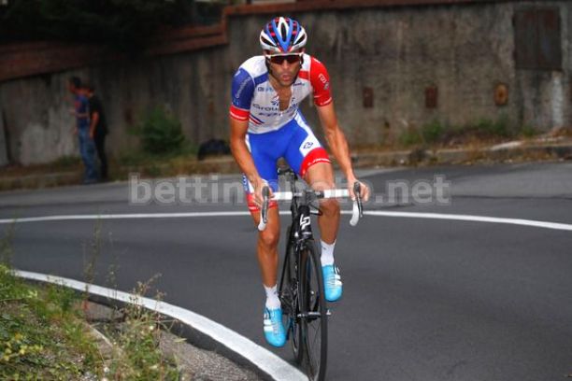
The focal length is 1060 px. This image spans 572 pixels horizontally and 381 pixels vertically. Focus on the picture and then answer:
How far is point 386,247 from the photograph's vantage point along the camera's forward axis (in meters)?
10.4

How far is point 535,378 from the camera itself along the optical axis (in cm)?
605

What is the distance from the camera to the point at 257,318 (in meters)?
8.04

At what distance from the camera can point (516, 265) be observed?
29.2ft

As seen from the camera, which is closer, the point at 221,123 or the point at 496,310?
the point at 496,310

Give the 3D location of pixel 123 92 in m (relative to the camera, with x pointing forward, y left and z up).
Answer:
(21.88, 3.33, 2.01)

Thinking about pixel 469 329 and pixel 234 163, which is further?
pixel 234 163

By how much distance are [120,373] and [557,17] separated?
13.4m

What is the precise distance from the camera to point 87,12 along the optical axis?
2000 centimetres

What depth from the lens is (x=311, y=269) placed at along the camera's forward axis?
6223 mm

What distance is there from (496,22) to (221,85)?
18.2 ft

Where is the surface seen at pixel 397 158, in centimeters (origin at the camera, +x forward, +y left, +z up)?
(1741, -183, 53)

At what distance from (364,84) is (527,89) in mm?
2926

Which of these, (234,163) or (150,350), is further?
(234,163)

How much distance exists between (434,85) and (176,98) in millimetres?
5545

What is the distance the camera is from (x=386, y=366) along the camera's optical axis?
21.5 ft

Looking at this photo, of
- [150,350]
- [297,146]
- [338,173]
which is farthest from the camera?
[338,173]

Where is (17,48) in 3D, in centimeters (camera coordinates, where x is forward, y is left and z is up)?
(2230, 563, 298)

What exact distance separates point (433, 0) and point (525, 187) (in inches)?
241

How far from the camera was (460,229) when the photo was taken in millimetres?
10852

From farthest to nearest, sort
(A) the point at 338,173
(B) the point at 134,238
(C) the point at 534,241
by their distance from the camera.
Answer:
(A) the point at 338,173, (B) the point at 134,238, (C) the point at 534,241

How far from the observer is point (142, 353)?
19.0ft

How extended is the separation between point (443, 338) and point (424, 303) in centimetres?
100
